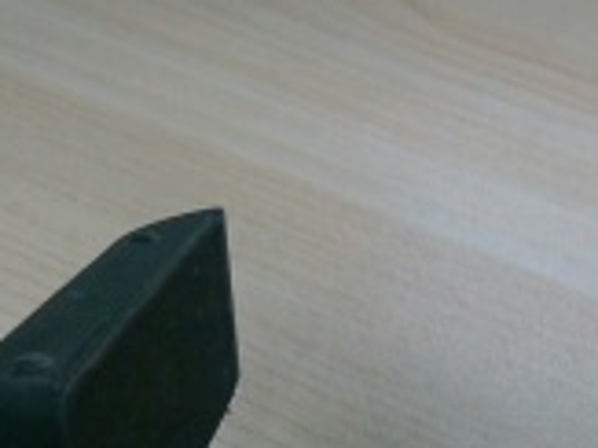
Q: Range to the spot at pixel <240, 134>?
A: 20.9 centimetres
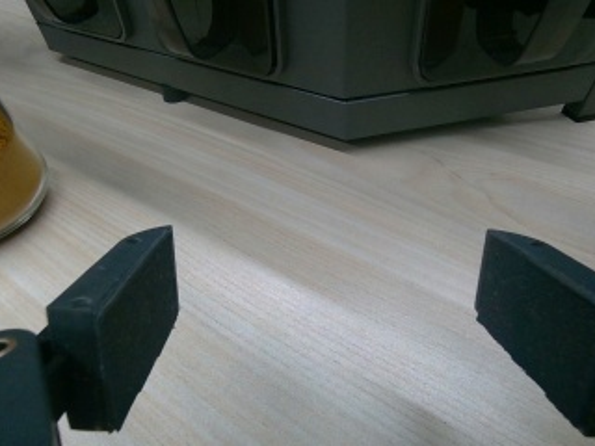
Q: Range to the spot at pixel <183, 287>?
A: 12.5 centimetres
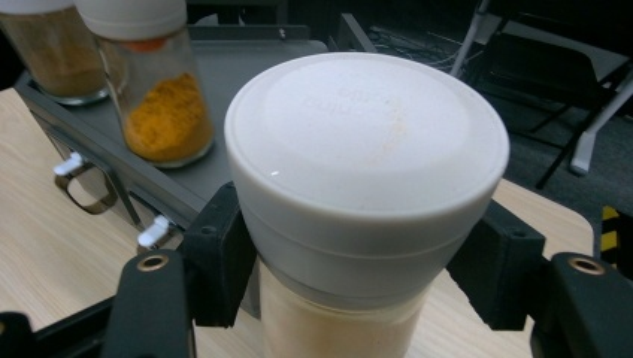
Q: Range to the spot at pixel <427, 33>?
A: 222.9 centimetres
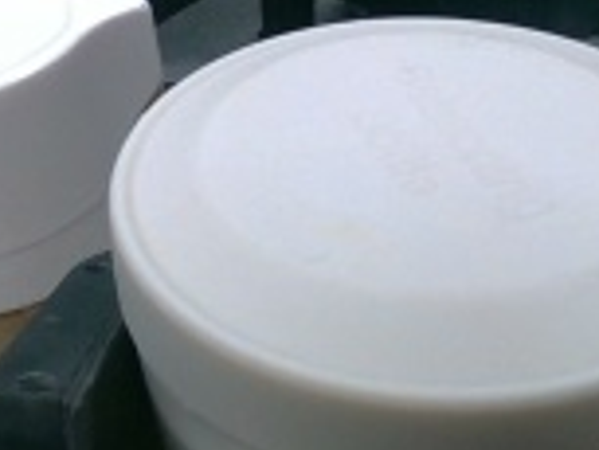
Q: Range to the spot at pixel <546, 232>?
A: 6.0 centimetres
